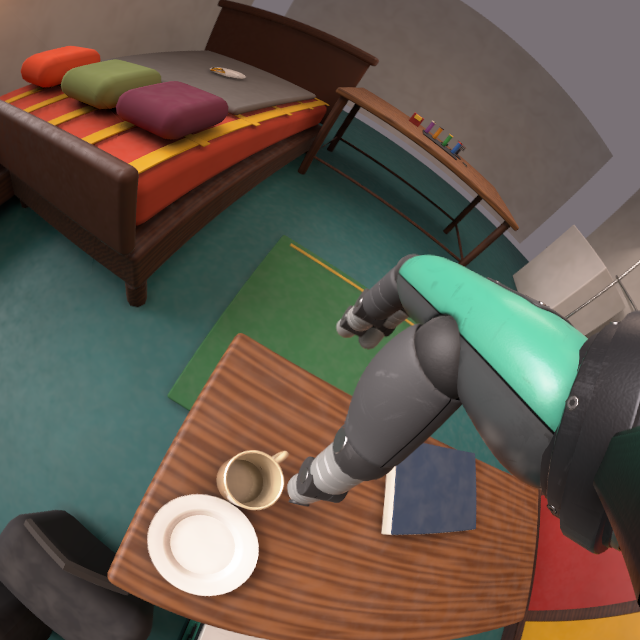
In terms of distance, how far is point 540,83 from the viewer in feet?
9.966

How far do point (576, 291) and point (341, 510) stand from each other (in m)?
3.492

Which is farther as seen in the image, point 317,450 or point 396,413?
point 317,450

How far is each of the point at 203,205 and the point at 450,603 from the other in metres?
1.558

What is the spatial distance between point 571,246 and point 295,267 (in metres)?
3.574

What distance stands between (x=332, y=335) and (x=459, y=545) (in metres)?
1.041

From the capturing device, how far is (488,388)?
0.069 m

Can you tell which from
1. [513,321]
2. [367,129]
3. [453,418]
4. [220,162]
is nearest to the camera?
[513,321]

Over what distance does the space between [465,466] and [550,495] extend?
29.89 inches

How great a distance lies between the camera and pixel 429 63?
365.0cm

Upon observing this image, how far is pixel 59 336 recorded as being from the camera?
0.791 meters

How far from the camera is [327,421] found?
0.580 metres

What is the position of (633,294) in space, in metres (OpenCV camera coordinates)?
(4.154, -0.338, 2.264)

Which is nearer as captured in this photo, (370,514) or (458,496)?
(370,514)

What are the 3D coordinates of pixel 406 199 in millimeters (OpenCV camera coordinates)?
(956, -1332, 2957)

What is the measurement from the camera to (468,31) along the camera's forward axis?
114.14 inches

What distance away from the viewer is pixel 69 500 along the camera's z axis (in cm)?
55.4

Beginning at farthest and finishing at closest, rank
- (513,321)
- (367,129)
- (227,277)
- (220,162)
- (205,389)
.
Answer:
1. (367,129)
2. (227,277)
3. (220,162)
4. (205,389)
5. (513,321)

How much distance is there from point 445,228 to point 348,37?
14.570ft

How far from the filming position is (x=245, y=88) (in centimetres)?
134.5

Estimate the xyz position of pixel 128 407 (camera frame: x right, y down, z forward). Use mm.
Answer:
(-656, 300, 825)

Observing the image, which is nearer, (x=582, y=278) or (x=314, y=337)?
(x=314, y=337)

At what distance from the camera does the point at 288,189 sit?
1947 mm
